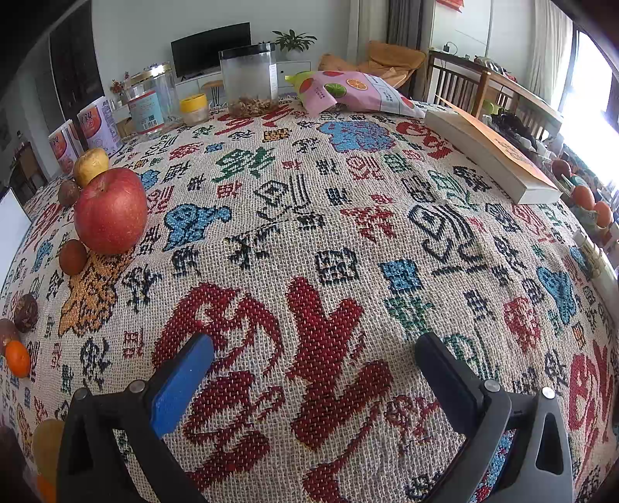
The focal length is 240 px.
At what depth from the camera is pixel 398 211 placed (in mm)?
143

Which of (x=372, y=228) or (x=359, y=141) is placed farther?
(x=359, y=141)

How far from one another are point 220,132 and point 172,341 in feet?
0.89

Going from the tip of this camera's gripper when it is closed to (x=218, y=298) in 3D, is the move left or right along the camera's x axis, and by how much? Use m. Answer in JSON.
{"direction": "left", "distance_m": 0.053}

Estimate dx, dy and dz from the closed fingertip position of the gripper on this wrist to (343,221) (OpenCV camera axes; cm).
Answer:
(1.7, -6.3, 0.8)

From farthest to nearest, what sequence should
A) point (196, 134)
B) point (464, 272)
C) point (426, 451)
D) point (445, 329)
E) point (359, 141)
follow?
point (196, 134)
point (359, 141)
point (464, 272)
point (445, 329)
point (426, 451)

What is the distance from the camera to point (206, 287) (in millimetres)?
125

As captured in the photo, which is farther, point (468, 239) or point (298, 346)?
point (468, 239)

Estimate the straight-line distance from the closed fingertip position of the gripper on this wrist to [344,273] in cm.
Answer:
3.6

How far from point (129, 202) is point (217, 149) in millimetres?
140

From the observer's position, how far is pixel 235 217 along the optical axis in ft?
0.53

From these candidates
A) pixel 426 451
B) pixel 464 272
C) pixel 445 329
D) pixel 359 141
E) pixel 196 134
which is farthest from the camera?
pixel 196 134

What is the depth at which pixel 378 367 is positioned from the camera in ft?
0.33

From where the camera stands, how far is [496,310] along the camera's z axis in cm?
11.4

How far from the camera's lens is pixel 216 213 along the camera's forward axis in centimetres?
16.3

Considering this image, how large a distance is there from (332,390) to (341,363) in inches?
0.54

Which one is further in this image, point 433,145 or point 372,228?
point 433,145

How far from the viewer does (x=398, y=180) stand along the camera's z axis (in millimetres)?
187

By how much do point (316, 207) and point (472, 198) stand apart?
0.15 metres

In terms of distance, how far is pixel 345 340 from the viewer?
10.9 cm

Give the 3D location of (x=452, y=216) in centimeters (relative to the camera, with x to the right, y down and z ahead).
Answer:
(10.0, -3.6, 14.7)

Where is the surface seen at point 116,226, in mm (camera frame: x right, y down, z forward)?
(-131, -27, 118)

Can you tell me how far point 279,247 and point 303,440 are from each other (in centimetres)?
9.9

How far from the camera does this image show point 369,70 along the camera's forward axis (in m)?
1.38

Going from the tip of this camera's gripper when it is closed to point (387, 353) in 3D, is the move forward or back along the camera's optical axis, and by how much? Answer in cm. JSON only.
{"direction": "back", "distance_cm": 2.5}

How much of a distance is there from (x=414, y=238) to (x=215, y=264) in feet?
0.39

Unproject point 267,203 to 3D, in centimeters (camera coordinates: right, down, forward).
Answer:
(-3.3, -4.5, 16.6)
